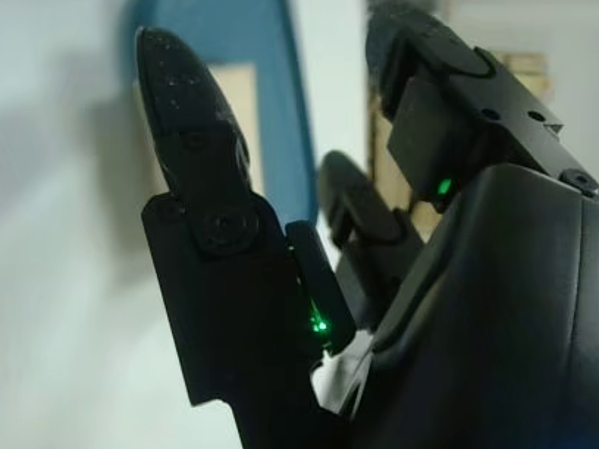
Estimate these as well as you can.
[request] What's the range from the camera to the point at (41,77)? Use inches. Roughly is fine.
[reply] 7
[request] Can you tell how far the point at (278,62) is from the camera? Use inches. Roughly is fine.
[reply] 13
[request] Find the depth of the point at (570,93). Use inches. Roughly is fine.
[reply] 129
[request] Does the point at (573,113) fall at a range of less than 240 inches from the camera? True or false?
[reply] True
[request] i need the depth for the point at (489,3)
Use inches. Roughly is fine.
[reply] 135
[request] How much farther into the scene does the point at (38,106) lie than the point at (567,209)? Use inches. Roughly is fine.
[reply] 4
